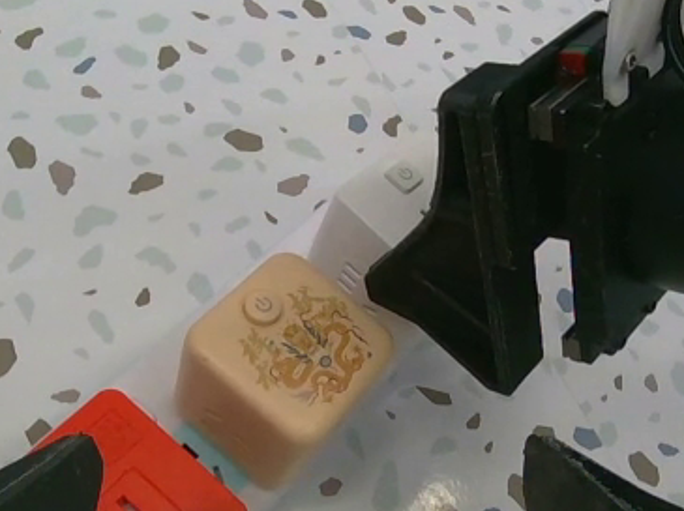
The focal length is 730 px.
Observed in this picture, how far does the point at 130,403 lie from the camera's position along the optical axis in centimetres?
21.5

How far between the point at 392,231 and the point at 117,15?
256 millimetres

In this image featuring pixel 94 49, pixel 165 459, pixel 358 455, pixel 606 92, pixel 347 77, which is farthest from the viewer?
pixel 347 77

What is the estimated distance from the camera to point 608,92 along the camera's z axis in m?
0.183

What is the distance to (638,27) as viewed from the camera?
0.584ft

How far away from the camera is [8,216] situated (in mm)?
343

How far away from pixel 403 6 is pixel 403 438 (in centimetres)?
31.4

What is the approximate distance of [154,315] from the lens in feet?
1.094

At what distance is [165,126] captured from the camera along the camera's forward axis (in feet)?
1.309

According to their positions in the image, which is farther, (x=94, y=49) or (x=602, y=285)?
(x=94, y=49)

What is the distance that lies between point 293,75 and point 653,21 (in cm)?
28.8

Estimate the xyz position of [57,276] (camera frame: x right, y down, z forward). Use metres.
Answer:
(-0.129, 0.010, 0.332)

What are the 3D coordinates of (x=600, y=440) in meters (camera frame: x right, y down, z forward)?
(0.130, 0.093, 0.357)

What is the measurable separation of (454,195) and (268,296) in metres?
0.075

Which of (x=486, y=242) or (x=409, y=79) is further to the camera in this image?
(x=409, y=79)

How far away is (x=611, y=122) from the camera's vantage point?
0.181 m

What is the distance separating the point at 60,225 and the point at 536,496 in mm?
279

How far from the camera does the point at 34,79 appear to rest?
394mm

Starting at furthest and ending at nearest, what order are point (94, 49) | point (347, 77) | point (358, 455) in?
point (347, 77) > point (94, 49) > point (358, 455)

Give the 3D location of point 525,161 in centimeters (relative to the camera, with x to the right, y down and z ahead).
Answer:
(4.7, -2.4, 19.0)

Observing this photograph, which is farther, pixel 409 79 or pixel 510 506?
pixel 409 79

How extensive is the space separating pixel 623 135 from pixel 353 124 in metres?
0.263

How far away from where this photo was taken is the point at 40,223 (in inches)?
13.59
